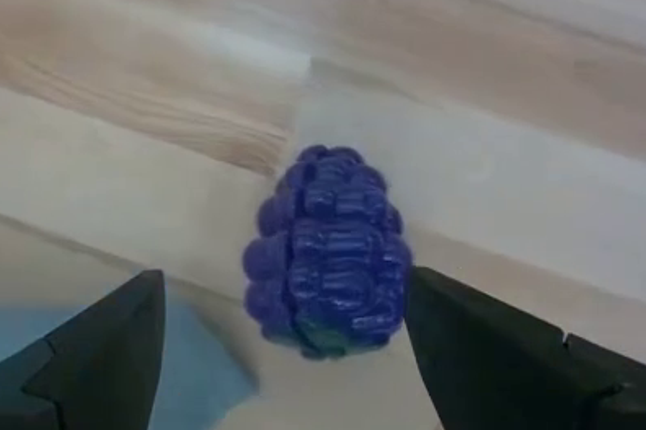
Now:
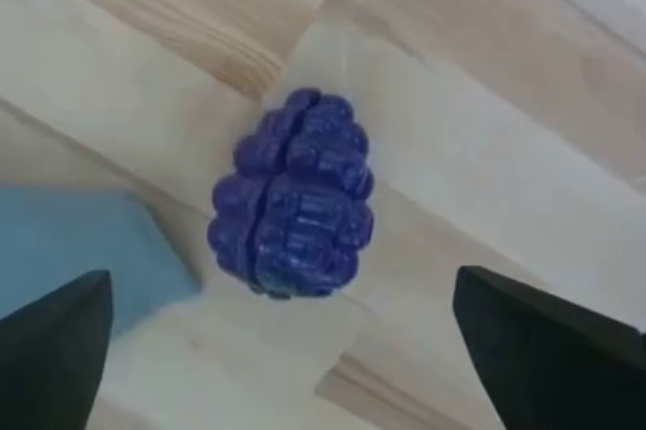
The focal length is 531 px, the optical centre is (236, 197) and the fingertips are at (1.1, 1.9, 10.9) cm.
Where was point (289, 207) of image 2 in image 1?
[316, 248]
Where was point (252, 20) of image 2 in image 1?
[247, 103]
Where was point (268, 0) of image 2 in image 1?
[258, 83]
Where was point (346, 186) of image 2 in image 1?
[372, 219]
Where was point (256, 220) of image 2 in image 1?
[287, 268]
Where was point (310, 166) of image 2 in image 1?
[330, 206]
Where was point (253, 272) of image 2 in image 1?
[297, 324]
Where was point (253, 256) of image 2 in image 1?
[292, 305]
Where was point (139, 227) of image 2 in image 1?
[183, 329]
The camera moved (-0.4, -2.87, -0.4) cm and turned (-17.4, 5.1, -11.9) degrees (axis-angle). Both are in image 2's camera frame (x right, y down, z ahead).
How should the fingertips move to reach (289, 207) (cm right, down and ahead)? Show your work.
Same point in image 1: (316, 248)
Lens distortion: small
With the camera's turn undone = (316, 248) rotated by (17.4, -5.1, 11.9) degrees = (274, 97)
Shift in y = 97 - 207 = -110 px
Pixels from centre = 97 - 197 = -100 px
Depth = (focal length · move down - pixels from centre · move ahead) / shift = (531 · (-2.87) - (-100) · (-0.4)) / (-110) = (-1523.97 - 40) / (-110) = -1563.97 / (-110) = 14.2 cm
Right of the camera = (x - centre x) · depth / focal length = (289 - 236) · 14.2 / 531 = 1.4 cm
Down from the camera = (y - centre y) · depth / focal length = (207 - 197) · 14.2 / 531 = 0.3 cm
Offset = (right, down, depth) - fingertips = (1.4, 0.3, 14.2) - (1.1, 1.9, 10.9) = (0.3, -1.6, 3.3) cm
Between the fingers? no
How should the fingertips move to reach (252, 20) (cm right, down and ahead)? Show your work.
Same point in image 1: (247, 103)
Lens distortion: small
With the camera's turn undone = (247, 103) rotated by (17.4, -5.1, 11.9) degrees = (238, -78)
Shift in y = -78 - 20 = -98 px
Pixels from centre = -78 - 197 = -275 px
Depth = (focal length · move down - pixels from centre · move ahead) / shift = (531 · (-2.87) - (-275) · (-0.4)) / (-98) = (-1523.97 - 110) / (-98) = -1633.97 / (-98) = 16.7 cm
Right of the camera = (x - centre x) · depth / focal length = (252 - 236) · 16.7 / 531 = 0.5 cm
Down from the camera = (y - centre y) · depth / focal length = (20 - 197) · 16.7 / 531 = -5.6 cm
Offset = (right, down, depth) - fingertips = (0.5, -5.6, 16.7) - (1.1, 1.9, 10.9) = (-0.6, -7.5, 5.8) cm
Between the fingers? no
